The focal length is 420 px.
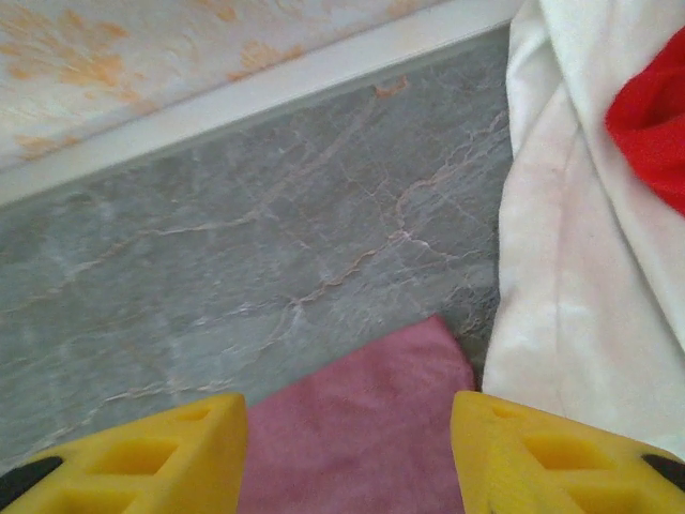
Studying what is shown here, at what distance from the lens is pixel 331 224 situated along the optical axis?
17.3cm

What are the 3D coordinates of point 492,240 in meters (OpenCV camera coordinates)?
(0.054, -0.005, 0.155)

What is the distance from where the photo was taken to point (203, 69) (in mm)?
204

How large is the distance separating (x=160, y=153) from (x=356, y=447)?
162mm

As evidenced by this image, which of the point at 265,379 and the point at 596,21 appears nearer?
the point at 596,21

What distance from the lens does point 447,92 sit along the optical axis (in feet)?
0.548

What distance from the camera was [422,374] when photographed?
0.510ft

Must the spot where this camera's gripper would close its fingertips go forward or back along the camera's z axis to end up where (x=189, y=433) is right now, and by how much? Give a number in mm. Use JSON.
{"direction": "back", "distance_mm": 22}

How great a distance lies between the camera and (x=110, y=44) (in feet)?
0.589

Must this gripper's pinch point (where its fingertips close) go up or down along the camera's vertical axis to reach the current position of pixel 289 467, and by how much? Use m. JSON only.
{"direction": "down", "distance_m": 0.049}

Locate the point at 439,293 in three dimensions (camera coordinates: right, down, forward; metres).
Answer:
(0.035, 0.015, 0.158)

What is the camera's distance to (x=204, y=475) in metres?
0.069

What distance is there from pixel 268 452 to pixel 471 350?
9.1 cm

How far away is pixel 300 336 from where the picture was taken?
0.171 metres

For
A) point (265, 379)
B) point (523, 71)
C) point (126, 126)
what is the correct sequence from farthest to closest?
point (126, 126) → point (265, 379) → point (523, 71)

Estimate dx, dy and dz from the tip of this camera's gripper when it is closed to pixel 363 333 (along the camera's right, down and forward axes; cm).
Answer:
(0.6, -0.4, 7.0)

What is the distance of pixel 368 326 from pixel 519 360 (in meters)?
0.056

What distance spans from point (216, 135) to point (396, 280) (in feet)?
0.357

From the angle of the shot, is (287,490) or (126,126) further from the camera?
(126,126)

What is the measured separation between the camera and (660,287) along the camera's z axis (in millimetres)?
126

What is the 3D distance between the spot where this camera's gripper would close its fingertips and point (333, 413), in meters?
0.075

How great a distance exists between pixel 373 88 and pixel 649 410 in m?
0.150

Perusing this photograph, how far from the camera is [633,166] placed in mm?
126

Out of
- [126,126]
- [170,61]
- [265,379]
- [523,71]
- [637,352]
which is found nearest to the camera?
[637,352]

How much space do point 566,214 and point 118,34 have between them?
190 mm

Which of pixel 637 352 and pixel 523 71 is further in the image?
pixel 523 71

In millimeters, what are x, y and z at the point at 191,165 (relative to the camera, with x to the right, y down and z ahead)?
(-74, -42, 197)
